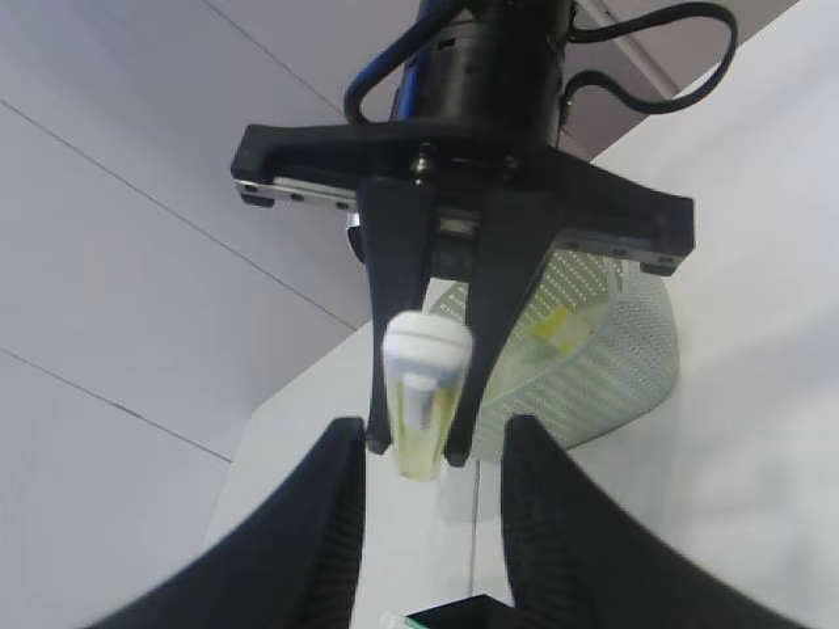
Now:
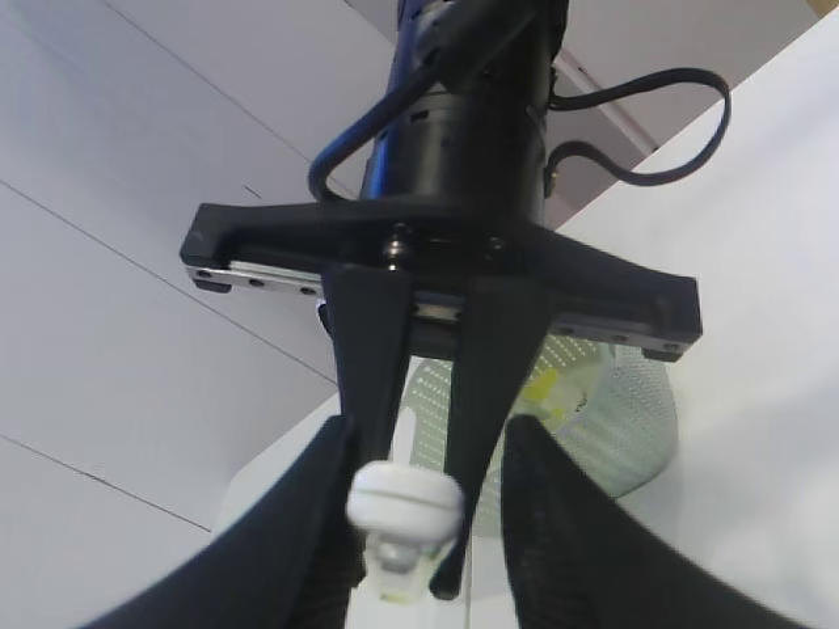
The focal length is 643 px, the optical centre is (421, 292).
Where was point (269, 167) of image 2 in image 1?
[283, 110]
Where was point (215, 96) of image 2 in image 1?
[229, 36]
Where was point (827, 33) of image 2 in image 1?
out of view
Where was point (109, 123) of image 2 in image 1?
[124, 64]
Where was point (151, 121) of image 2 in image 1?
[166, 61]
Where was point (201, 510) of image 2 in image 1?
[221, 441]
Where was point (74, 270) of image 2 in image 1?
[94, 210]
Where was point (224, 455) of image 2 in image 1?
[243, 391]
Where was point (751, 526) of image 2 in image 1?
[744, 450]
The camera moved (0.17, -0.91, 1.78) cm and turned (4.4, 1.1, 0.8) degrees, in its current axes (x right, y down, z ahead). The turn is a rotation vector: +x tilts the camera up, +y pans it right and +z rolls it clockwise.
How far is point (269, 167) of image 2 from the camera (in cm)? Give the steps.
In image 1: (283, 110)
Lens distortion: small
Without the rotation = (283, 110) rotated by (-4.4, -1.1, -0.8) degrees = (271, 164)
Disparity in y = 164 - 167 = -3 px, too small to triangulate
Depth: about 153.3 cm
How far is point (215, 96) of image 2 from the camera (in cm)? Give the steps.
In image 1: (229, 36)
Lens distortion: small
Without the rotation = (229, 36) rotated by (-4.4, -1.1, -0.8) degrees = (218, 93)
Disparity in x = 218 - 215 = 3 px, too small to triangulate
Depth: about 152.7 cm
